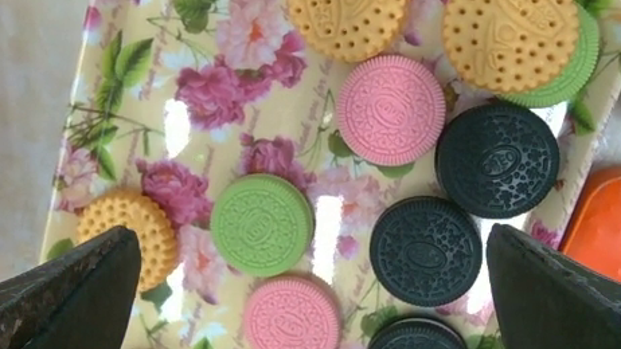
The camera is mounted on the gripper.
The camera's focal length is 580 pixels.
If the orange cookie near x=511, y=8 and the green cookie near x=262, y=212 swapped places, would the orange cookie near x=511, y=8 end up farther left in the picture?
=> yes
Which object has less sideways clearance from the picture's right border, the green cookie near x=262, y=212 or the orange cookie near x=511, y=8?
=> the orange cookie
